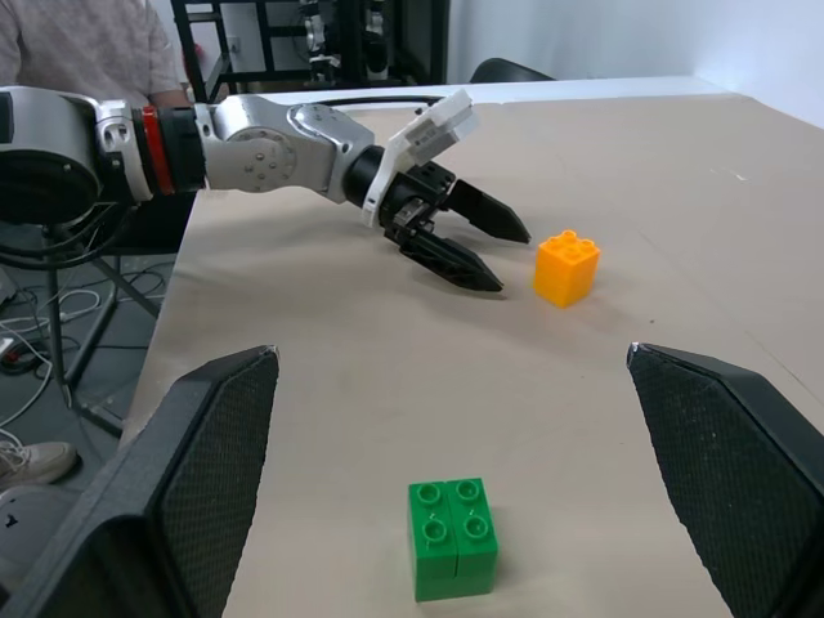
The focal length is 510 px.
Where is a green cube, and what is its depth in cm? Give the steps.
Location: (452, 536)
Endpoints: (411, 543), (496, 535)
Size in the image = √((496 − 411)² + (543 − 535)²) = 85 px
Actual size ≈ 3.2 cm
Depth = focal length × actual size / size in the image = 510 × 3.2 / 85 = 19.2 cm
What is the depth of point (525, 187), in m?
0.502
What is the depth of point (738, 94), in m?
0.774
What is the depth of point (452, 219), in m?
0.450
